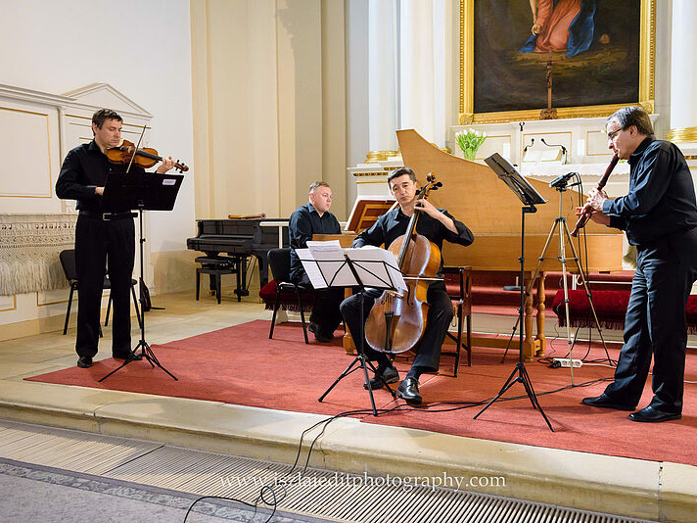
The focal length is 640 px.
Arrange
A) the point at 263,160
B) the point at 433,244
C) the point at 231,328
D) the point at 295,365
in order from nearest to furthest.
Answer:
the point at 433,244
the point at 295,365
the point at 231,328
the point at 263,160

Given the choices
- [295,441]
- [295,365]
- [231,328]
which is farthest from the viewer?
[231,328]

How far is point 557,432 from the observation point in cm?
283

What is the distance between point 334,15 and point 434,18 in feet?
5.21

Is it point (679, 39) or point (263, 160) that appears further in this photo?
point (263, 160)

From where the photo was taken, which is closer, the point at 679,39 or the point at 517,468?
the point at 517,468

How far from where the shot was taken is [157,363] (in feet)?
13.5

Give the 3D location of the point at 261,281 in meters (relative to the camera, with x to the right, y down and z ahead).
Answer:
(-0.99, 0.23, 7.36)

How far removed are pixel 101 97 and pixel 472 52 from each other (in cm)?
441

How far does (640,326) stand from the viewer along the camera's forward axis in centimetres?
309

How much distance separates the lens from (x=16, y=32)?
6.08m

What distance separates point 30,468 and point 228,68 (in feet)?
24.0

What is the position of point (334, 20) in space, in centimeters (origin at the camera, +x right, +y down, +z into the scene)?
(-20, -339, 898)

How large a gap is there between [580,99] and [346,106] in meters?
3.16

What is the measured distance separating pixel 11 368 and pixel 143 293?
2332 millimetres

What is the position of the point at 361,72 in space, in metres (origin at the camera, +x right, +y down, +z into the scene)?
(0.18, -2.61, 8.87)

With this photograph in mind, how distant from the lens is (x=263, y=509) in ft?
7.87

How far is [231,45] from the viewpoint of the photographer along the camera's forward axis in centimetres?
921

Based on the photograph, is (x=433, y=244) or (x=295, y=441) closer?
(x=295, y=441)

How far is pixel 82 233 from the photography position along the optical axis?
4.27 m

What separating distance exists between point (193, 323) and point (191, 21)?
4628 millimetres

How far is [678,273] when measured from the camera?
293 centimetres

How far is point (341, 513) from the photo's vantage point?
2.37 metres
